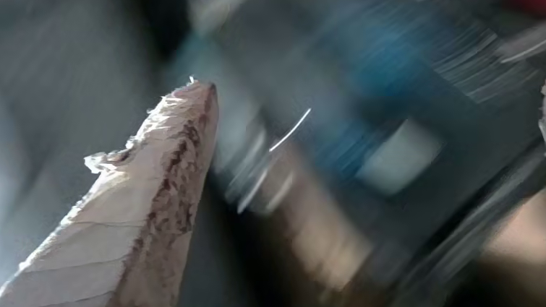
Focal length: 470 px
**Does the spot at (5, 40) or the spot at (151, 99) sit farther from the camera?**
the spot at (151, 99)

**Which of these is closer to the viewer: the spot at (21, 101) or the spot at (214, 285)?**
the spot at (21, 101)

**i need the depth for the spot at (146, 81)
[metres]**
about 0.701 meters

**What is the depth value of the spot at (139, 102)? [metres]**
about 0.700 meters

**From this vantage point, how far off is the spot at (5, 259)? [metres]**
about 0.636 meters

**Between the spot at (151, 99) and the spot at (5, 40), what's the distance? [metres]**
about 0.191 meters

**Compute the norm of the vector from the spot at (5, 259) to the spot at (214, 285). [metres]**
about 0.320 meters

